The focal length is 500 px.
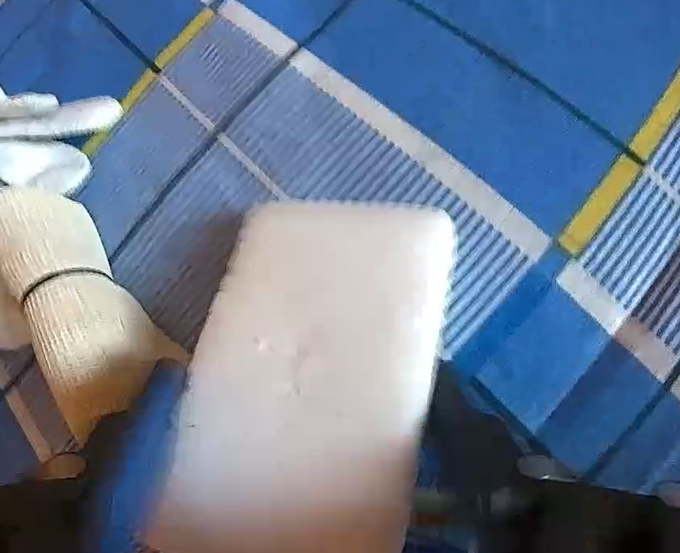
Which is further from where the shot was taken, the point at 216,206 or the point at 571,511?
the point at 216,206

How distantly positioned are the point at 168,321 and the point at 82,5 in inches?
6.78

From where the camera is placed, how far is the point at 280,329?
0.115 metres

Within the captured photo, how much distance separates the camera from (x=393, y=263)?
0.120 metres

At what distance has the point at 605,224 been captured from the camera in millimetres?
126

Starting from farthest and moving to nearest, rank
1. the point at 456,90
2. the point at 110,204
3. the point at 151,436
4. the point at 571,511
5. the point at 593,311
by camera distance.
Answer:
1. the point at 110,204
2. the point at 456,90
3. the point at 593,311
4. the point at 151,436
5. the point at 571,511

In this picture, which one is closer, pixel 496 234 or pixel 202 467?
pixel 202 467

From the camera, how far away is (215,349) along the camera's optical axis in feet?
0.375

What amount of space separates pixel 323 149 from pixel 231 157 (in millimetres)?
32

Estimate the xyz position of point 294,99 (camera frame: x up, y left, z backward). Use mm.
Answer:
(59, 15, -159)

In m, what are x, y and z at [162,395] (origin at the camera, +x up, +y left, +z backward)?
(-0.026, 0.037, -0.100)

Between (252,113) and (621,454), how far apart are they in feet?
0.509

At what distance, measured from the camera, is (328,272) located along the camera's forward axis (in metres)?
0.121

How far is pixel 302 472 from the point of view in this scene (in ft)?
0.326

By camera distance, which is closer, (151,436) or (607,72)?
(151,436)

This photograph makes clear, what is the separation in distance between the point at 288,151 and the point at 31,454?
0.153m

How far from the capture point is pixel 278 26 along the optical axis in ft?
0.545

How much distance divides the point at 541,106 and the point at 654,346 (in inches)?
3.02

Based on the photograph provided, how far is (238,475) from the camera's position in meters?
0.101

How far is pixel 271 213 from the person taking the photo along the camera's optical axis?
0.132 meters

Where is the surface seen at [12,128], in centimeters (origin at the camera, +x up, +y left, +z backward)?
(5.5, 12.6, -15.7)

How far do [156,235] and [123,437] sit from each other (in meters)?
0.094

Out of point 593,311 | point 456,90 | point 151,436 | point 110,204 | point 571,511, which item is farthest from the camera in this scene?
point 110,204
